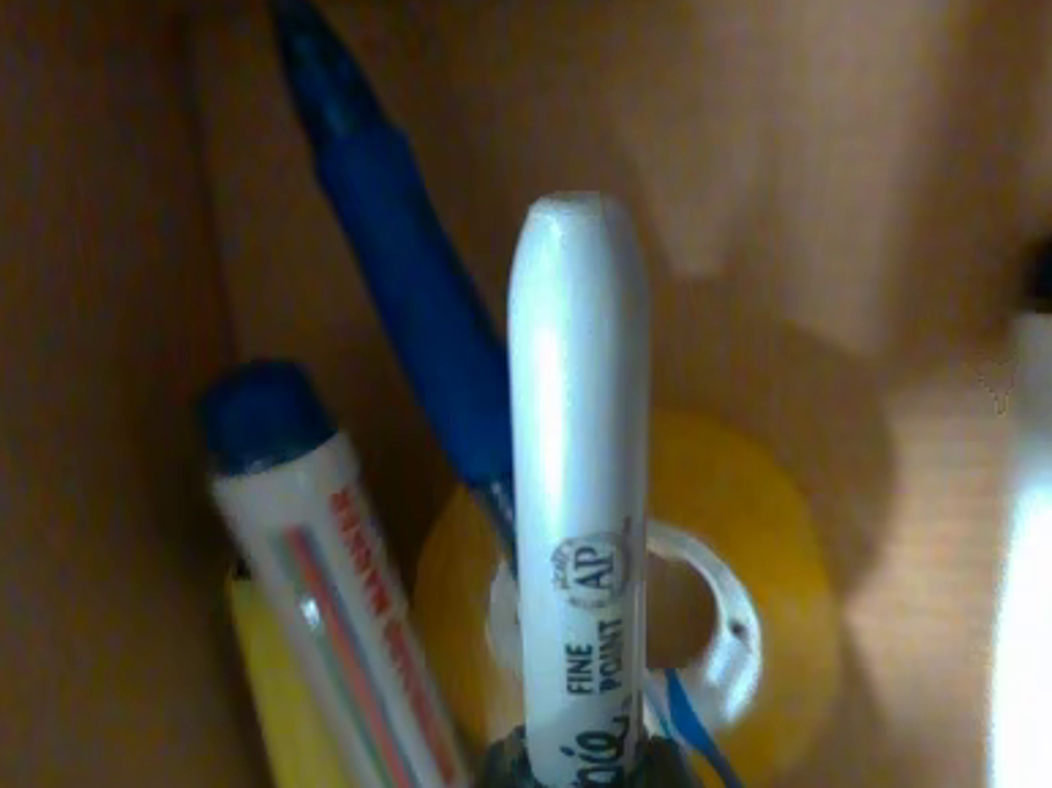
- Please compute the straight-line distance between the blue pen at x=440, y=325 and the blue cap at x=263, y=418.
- 0.024m
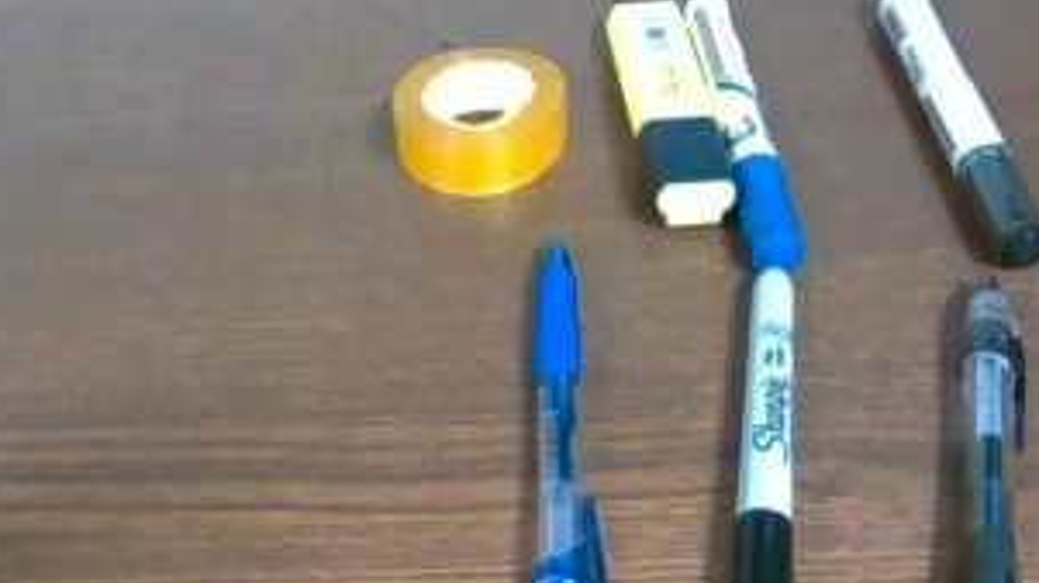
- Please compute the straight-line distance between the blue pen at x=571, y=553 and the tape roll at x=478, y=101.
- 0.168m
